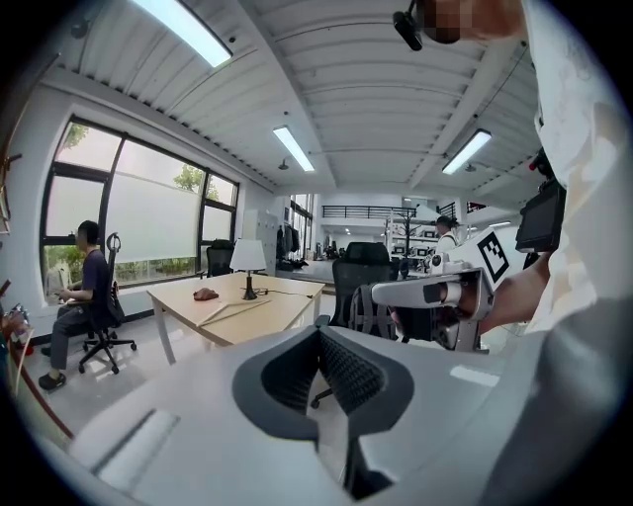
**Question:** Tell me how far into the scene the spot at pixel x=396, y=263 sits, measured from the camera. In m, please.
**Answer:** 1.07 metres.

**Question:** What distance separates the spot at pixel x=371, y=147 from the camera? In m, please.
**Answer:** 2.22 metres.

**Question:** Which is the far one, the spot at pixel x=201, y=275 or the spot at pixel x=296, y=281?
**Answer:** The spot at pixel x=201, y=275.

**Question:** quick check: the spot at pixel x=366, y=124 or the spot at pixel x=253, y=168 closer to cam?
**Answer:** The spot at pixel x=366, y=124.

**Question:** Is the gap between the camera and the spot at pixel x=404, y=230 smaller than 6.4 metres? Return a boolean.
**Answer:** True

